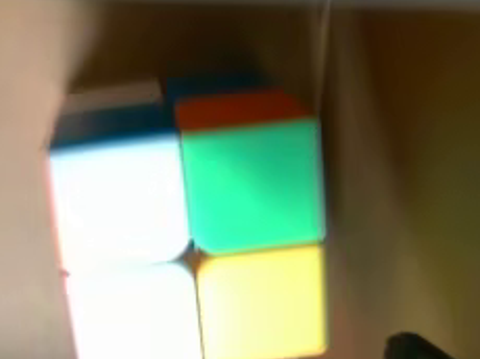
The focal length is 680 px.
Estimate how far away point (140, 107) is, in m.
0.15
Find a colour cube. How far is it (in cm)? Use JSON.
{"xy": [184, 157], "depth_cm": 12.6}
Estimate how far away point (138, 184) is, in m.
0.13
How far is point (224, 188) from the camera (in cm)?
12.7
